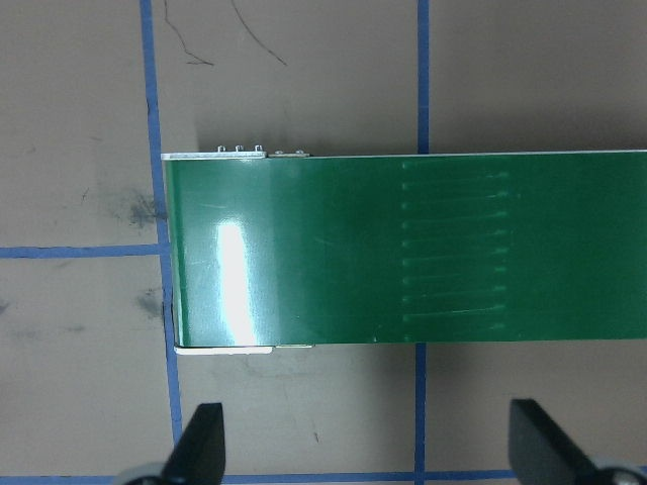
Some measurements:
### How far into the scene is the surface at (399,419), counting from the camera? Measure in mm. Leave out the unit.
463

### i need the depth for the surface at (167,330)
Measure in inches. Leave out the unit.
17.8

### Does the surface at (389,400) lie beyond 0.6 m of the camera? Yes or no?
no

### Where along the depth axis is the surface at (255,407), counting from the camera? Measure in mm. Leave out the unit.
463

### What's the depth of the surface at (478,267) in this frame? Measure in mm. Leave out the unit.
373

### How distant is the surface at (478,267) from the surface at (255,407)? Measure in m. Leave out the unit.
0.256

